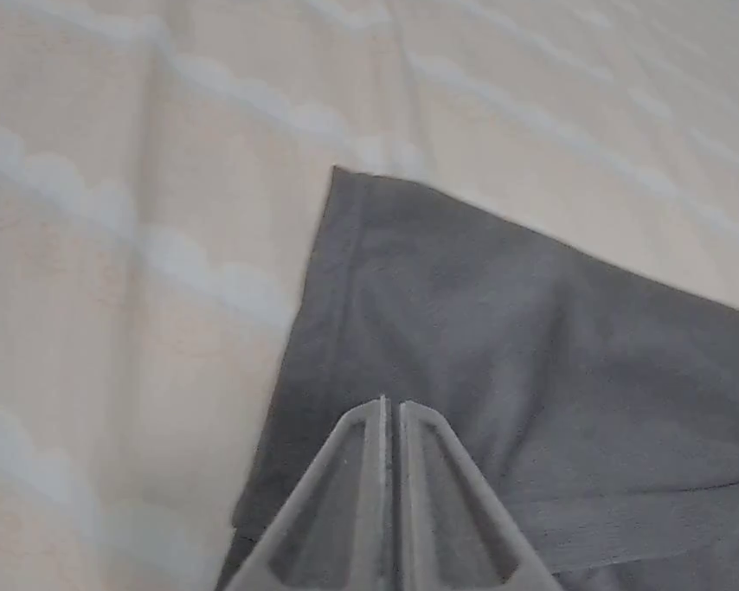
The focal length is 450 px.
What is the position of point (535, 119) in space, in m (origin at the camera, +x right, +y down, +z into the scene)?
(0.088, -0.090, 0.214)

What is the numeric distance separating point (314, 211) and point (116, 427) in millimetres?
92

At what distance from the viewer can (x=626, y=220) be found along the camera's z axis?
20.6cm

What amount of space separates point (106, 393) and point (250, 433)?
0.041m

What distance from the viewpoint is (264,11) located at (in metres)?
0.185

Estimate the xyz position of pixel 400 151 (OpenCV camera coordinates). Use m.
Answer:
(0.012, -0.058, 0.176)

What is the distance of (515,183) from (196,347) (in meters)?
0.148

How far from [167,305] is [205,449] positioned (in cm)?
4.3

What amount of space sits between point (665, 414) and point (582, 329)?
51 millimetres

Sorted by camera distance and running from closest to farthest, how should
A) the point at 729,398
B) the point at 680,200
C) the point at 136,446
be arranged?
1. the point at 136,446
2. the point at 729,398
3. the point at 680,200

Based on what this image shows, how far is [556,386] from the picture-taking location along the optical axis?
0.145 m

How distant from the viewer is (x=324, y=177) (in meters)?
0.161

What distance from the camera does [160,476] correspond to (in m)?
0.115

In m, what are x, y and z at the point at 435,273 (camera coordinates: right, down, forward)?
(0.021, -0.007, 0.147)

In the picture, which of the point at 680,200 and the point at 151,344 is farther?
the point at 680,200

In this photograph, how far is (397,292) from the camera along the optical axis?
142 millimetres

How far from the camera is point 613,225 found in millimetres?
202

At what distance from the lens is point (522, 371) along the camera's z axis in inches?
5.49

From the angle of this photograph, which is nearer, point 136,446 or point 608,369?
point 136,446

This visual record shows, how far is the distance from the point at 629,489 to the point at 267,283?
0.141 meters

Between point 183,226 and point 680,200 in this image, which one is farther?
point 680,200

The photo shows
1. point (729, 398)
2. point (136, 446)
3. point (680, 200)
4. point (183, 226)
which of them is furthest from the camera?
point (680, 200)

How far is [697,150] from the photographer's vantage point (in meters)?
0.255
